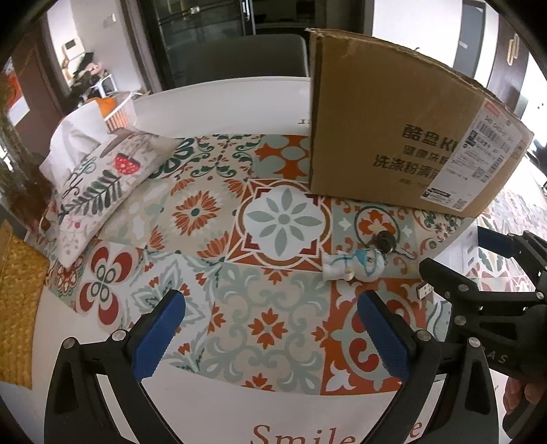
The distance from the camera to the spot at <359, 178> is 17cm.
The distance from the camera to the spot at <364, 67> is 9cm.
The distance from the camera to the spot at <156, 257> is 19cm.
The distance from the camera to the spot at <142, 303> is 16cm.
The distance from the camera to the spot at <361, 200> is 21cm.
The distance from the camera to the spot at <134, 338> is 6cm.
